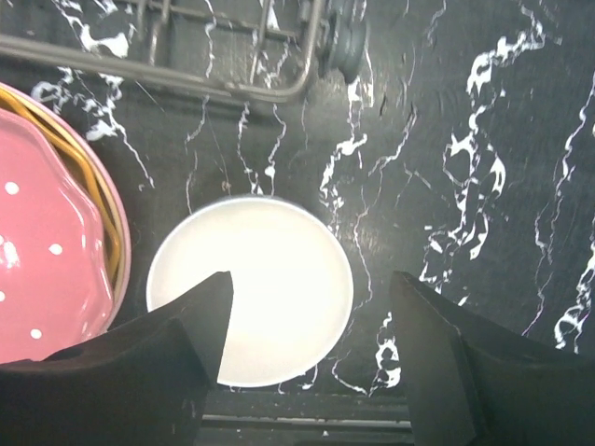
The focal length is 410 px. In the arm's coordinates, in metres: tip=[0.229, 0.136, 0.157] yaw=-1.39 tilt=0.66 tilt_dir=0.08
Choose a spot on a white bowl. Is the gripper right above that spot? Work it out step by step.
White bowl: pixel (253, 237)
Going straight down, the gripper lands at: (298, 231)
Error right in the picture ≈ -0.025 m
Error up in the picture ≈ -0.003 m
Picture right, in the arm's axes = (cos(yaw), sin(yaw)) = (cos(-1.39), sin(-1.39)) = (0.180, -0.984)
Picture up, in the arm's axes = (-sin(yaw), cos(yaw)) = (0.984, 0.180)
Move = error right × picture right + error up × picture up = -0.025 × (0.180, -0.984) + (-0.003) × (0.984, 0.180) = (-0.007, 0.024) m
Goal = tip + move = (0.229, 0.136) + (-0.007, 0.024) = (0.222, 0.160) m
Distance to move = √((-0.007)² + 0.024²) = 0.025 m
Lined up (within 0.02 m)? 0.025 ≥ 0.02, so no
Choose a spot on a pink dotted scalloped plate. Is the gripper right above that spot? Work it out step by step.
Pink dotted scalloped plate: pixel (17, 294)
Going straight down, the gripper lands at: (298, 231)
Error right in the picture ≈ -0.160 m
Error up in the picture ≈ -0.037 m
Picture right, in the arm's axes = (cos(yaw), sin(yaw)) = (cos(-1.39), sin(-1.39)) = (0.180, -0.984)
Picture up, in the arm's axes = (-sin(yaw), cos(yaw)) = (0.984, 0.180)
Move = error right × picture right + error up × picture up = -0.160 × (0.180, -0.984) + (-0.037) × (0.984, 0.180) = (-0.065, 0.151) m
Goal = tip + move = (0.229, 0.136) + (-0.065, 0.151) = (0.164, 0.287) m
Distance to move = √((-0.065)² + 0.151²) = 0.164 m
Lined up (within 0.02 m)? 0.164 ≥ 0.02, so no
